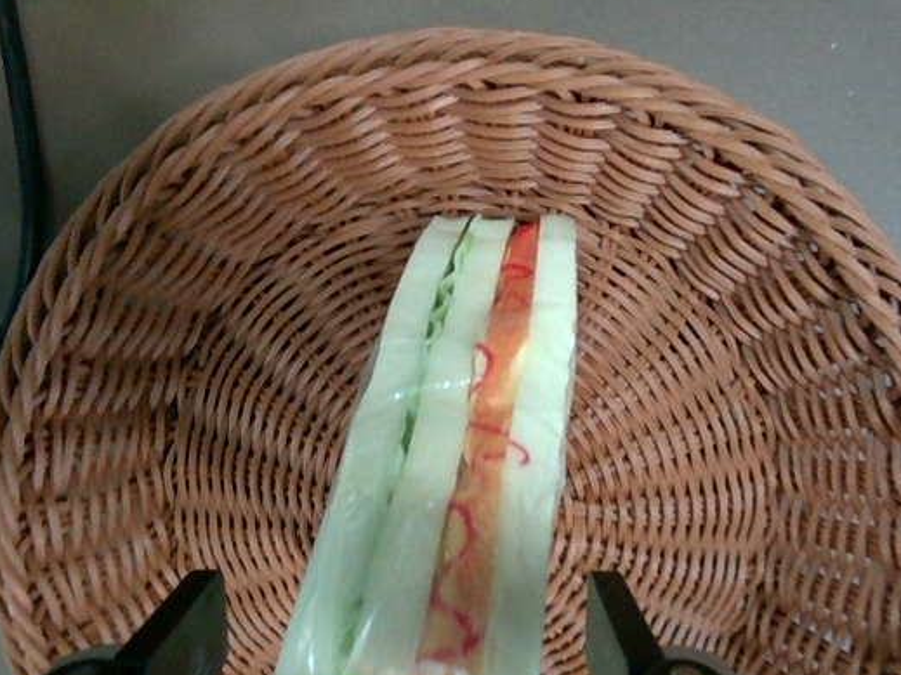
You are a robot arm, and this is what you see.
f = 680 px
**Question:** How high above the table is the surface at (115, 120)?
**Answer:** 0.0 centimetres

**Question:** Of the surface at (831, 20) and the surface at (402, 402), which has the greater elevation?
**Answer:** The surface at (402, 402)

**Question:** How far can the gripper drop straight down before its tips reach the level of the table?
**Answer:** 8.8 centimetres

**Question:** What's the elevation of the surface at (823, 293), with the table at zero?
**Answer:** 4.6 centimetres

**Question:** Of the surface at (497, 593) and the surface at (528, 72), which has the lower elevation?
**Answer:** The surface at (528, 72)

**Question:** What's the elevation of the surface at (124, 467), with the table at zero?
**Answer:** 2.3 centimetres

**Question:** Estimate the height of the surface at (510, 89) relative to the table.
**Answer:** 4.9 centimetres

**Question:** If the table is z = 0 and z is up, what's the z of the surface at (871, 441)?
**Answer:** 4.3 centimetres

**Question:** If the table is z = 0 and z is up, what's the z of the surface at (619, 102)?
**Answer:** 5.3 centimetres

